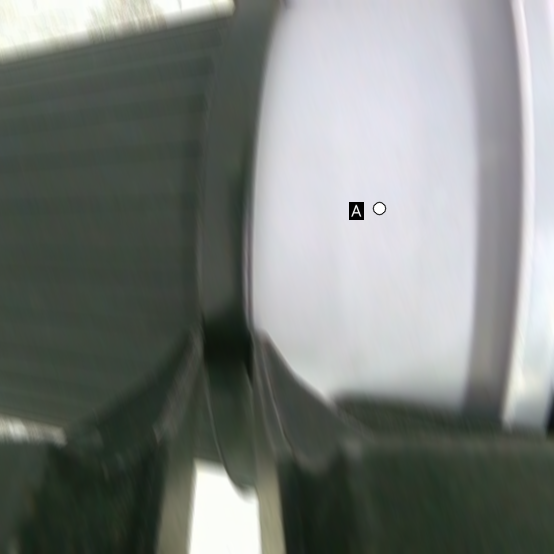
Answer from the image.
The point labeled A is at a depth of 134 mm.
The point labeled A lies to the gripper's right.
